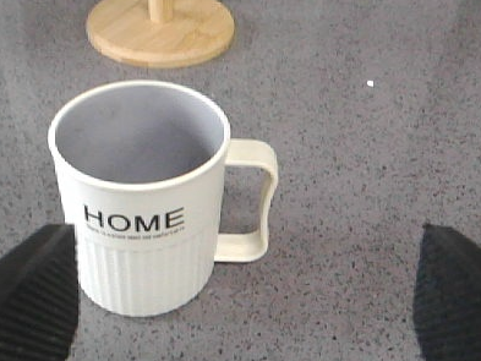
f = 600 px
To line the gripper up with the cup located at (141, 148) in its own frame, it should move 6.3 cm to the left and 6.0 cm down.
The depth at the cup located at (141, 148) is 33.6 cm.
